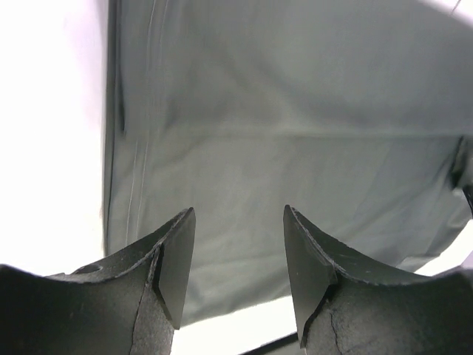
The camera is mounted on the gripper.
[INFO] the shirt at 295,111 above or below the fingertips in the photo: above
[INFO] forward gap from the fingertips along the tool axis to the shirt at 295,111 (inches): 3.7
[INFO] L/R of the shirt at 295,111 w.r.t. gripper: right
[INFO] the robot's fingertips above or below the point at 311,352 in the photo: above
